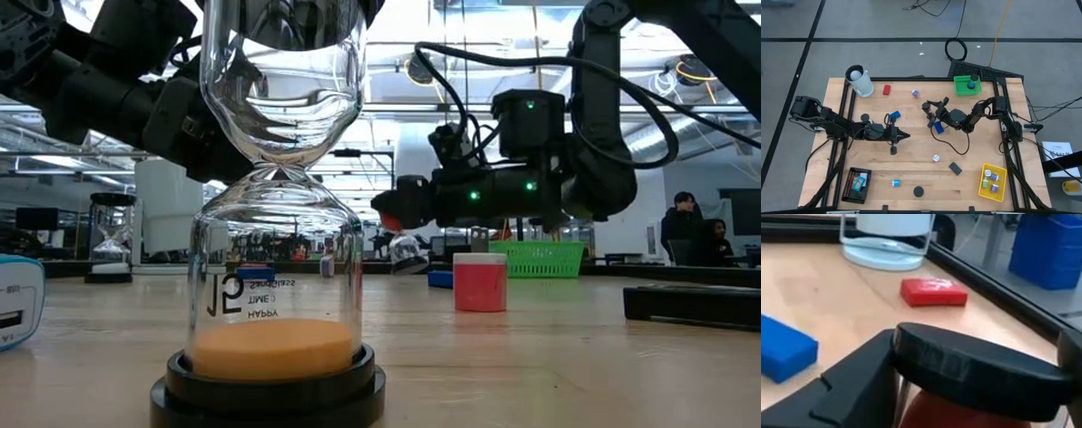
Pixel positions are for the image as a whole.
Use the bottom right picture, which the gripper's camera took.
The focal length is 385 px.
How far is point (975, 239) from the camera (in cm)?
394.5
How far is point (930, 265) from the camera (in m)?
0.508
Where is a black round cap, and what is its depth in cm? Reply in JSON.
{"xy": [974, 375], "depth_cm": 7.9}
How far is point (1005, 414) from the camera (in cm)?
7.9
